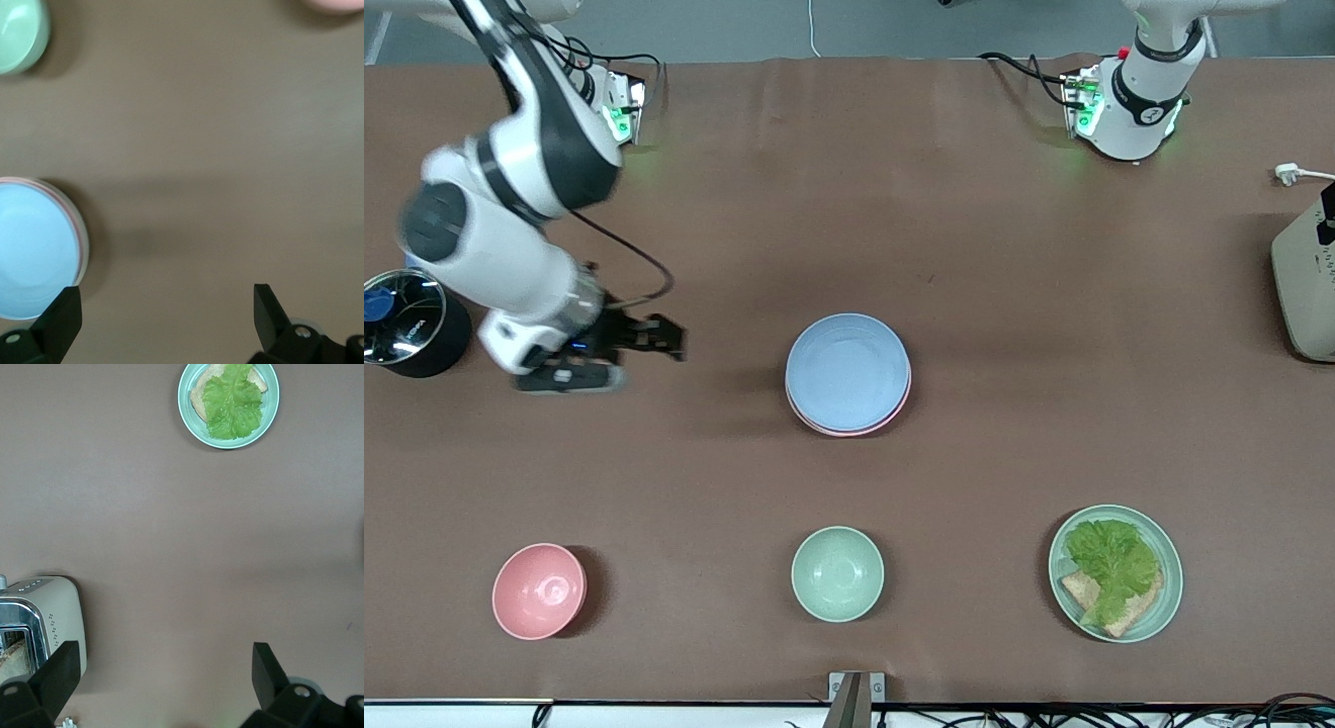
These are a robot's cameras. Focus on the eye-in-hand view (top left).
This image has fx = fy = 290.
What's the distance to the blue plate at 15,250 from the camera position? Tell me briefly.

From the lens, the blue plate at 15,250 is about 43.7 cm away.

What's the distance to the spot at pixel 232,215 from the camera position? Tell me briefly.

From the lens, the spot at pixel 232,215 is about 39.9 cm away.

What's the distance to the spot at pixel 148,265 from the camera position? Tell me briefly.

From the lens, the spot at pixel 148,265 is about 42.9 cm away.

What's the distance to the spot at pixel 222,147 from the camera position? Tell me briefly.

From the lens, the spot at pixel 222,147 is about 39.3 cm away.

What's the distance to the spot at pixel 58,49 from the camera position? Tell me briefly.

From the lens, the spot at pixel 58,49 is about 42.3 cm away.

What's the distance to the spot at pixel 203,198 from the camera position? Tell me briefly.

From the lens, the spot at pixel 203,198 is about 40.5 cm away.

